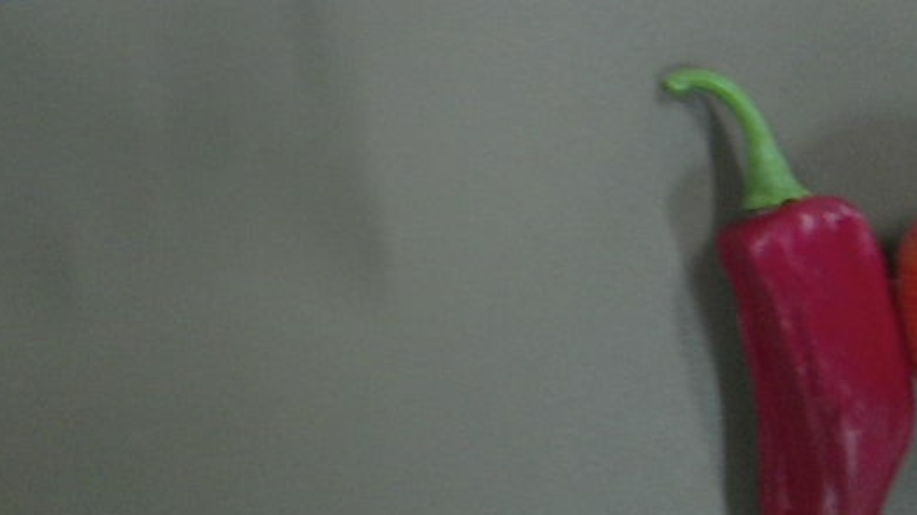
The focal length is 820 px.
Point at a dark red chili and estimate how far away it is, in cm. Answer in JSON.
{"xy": [803, 259], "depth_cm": 23.3}
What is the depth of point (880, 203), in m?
0.261
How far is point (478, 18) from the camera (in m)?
0.249
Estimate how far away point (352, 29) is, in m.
0.245
